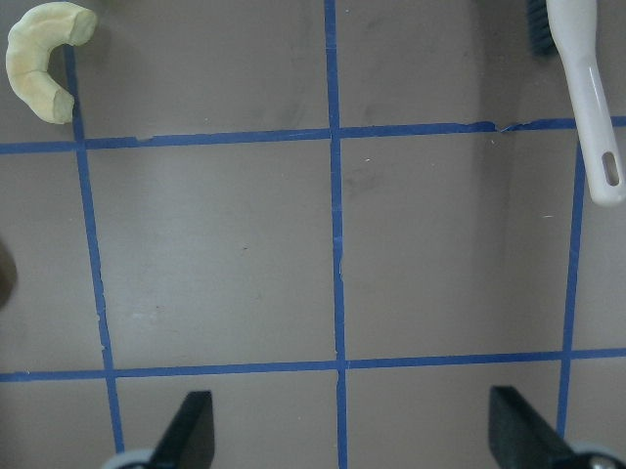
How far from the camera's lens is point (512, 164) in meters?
0.440

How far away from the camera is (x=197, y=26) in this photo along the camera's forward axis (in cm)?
41.6

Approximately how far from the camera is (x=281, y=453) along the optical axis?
50.1 cm

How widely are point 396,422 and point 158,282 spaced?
296mm

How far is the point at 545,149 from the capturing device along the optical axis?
1.435ft

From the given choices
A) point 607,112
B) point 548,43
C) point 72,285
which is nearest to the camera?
point 607,112

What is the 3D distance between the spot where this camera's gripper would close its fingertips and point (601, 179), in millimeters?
306

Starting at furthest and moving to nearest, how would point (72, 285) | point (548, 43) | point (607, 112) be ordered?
point (72, 285), point (548, 43), point (607, 112)

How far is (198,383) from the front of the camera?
485 mm

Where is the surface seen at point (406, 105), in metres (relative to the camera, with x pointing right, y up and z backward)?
(0.083, 0.120, -0.430)

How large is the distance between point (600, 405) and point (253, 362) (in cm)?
37.9

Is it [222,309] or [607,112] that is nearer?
[607,112]

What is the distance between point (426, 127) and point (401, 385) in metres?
0.271

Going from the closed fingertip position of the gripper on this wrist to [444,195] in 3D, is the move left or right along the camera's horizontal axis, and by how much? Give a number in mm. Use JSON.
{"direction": "right", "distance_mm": 113}

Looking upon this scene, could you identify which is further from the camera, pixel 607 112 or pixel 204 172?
pixel 204 172

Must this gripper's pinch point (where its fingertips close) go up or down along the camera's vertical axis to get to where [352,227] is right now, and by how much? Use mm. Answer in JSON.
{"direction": "up", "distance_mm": 64}

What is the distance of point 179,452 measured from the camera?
11.0 cm

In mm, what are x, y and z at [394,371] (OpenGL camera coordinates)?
(81, -150, -483)

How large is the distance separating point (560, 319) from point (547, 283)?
0.043 m

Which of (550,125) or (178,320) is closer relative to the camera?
(550,125)

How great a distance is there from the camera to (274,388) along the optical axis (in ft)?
1.596

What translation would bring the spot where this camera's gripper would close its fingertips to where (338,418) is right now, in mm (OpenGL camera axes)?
(11, -144, -334)

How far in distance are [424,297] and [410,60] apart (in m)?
0.234

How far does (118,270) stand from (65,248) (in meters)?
0.057

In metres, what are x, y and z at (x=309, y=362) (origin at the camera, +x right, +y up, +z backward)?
(-0.010, -0.140, -0.481)

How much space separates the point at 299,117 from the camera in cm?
43.2

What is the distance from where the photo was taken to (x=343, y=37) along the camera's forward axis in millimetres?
418
